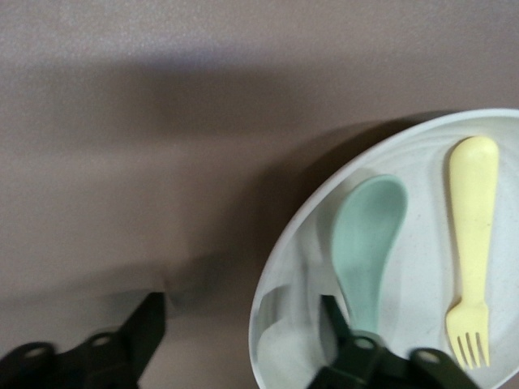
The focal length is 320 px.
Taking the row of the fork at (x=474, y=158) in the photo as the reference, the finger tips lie below it.
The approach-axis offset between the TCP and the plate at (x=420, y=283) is 2.2 centimeters.
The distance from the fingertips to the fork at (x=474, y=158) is 14.2 centimeters.
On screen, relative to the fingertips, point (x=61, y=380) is lower.
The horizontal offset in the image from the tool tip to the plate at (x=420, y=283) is 10.4 centimeters right.
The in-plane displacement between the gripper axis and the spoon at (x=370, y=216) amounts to 6.2 centimeters right and 5.4 centimeters up.
